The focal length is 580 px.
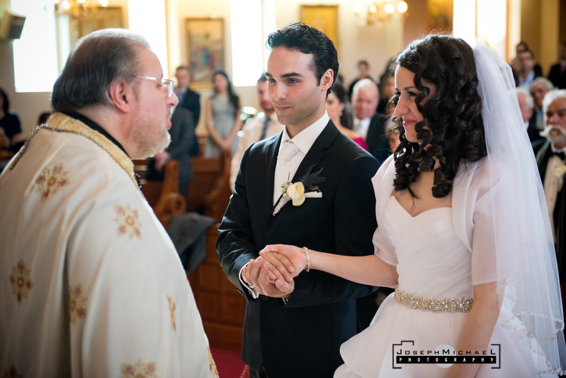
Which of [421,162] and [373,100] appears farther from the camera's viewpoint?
[373,100]

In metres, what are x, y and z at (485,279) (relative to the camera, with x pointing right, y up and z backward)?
(0.67, -0.30, -1.92)

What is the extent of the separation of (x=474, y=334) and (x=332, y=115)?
2.92m

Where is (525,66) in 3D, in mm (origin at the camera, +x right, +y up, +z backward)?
(3962, 1997, -9492)

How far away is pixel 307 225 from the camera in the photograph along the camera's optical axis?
2.40 meters

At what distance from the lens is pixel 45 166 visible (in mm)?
1682

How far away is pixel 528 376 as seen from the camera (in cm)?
194

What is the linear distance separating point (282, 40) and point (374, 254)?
0.98 meters

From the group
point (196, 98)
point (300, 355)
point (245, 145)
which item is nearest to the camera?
point (300, 355)

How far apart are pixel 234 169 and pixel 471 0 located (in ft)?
29.6

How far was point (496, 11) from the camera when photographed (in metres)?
12.6

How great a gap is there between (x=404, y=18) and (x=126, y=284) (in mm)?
14161

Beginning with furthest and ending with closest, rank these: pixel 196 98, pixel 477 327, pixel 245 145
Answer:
pixel 196 98, pixel 245 145, pixel 477 327

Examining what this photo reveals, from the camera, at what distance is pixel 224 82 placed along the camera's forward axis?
9.73 m

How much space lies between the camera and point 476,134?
2.00m

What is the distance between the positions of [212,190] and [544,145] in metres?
3.73

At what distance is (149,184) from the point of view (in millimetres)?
6270

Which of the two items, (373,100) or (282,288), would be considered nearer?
(282,288)

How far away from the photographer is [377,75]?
15.9 m

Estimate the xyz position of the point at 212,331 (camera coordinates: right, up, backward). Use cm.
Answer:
(-64, -130, -529)

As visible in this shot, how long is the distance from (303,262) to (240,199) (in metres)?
0.57

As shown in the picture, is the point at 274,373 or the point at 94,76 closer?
the point at 94,76

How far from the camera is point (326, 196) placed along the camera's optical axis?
2.38m
